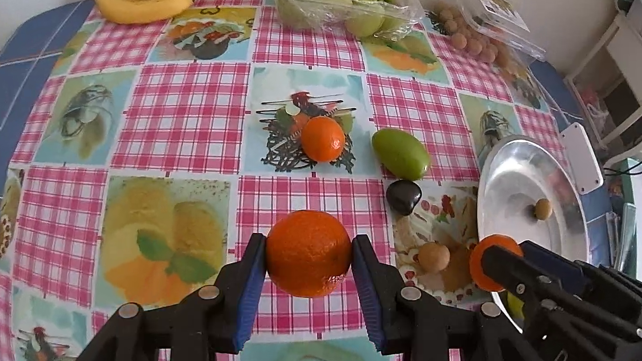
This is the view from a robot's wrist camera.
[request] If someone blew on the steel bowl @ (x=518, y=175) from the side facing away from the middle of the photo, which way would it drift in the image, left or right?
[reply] left
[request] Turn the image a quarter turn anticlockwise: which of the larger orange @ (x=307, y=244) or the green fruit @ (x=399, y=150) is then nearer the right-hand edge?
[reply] the larger orange
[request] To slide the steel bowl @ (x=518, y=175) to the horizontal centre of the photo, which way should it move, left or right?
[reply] left
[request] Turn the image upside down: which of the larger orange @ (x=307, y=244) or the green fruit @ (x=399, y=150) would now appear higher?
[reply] the larger orange
